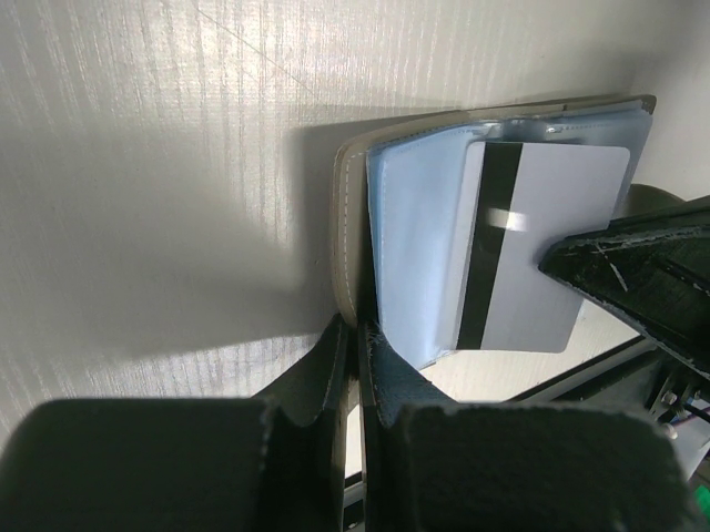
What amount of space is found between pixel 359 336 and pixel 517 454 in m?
0.093

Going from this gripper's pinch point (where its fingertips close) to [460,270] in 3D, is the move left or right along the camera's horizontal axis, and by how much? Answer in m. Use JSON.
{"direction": "right", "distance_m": 0.041}

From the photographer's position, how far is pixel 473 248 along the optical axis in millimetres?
160

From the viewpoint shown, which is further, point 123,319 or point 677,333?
point 677,333

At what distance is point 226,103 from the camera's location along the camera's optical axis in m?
0.104

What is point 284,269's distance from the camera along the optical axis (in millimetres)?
136

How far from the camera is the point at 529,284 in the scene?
0.566ft

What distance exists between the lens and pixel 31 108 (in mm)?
86

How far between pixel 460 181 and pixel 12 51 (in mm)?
119

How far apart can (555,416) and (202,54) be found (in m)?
0.102

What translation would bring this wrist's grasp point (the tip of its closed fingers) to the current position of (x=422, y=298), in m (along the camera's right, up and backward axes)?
(0.025, 0.008, -0.005)

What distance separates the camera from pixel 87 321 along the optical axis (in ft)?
0.369

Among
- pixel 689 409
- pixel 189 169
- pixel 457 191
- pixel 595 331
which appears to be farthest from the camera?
pixel 689 409

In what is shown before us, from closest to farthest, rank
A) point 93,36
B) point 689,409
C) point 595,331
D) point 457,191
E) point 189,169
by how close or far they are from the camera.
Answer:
point 93,36 < point 189,169 < point 457,191 < point 595,331 < point 689,409

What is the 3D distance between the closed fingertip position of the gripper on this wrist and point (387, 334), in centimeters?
1.3

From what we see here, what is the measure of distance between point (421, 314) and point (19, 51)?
5.15 inches

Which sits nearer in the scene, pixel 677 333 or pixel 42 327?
pixel 42 327

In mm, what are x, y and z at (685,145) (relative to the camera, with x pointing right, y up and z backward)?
(164, 64, -210)

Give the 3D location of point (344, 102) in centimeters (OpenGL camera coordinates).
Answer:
(-0.3, 4.7, -11.9)

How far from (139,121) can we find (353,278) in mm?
73

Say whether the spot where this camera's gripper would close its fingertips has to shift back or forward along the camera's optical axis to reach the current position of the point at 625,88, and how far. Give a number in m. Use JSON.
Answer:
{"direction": "forward", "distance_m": 0.022}

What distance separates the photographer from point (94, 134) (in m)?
0.094

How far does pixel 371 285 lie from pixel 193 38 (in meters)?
0.085

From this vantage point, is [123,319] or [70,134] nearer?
[70,134]

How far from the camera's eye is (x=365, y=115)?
0.407 ft

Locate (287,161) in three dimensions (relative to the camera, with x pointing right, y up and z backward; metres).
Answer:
(-0.019, 0.031, -0.119)

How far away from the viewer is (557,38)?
13.9 centimetres
